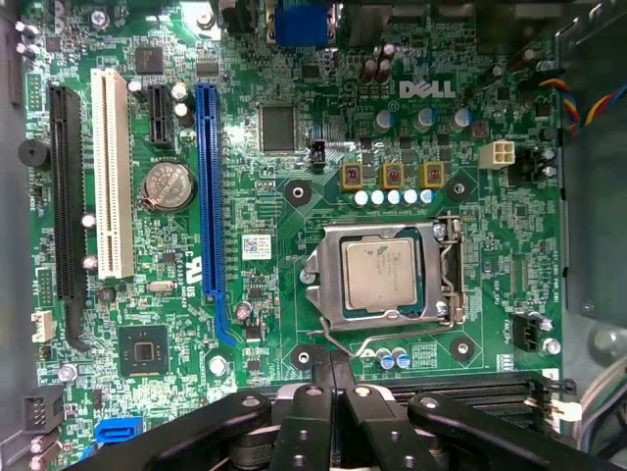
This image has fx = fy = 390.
Question: pixel (219, 313) or pixel (258, 454) nearer to camera
Answer: pixel (258, 454)

Question: Depth of pixel (30, 260) from the viewer (inches)? Number only.
Answer: 7

Question: Can you tell how far pixel (21, 190) is from the camera (inches)? Number only.
Answer: 7

Question: Camera distance of pixel (559, 409) (inches)? Number only.
Answer: 7

Question: distance pixel (21, 190) and pixel (219, 313)
[inches] Number only.
Answer: 4

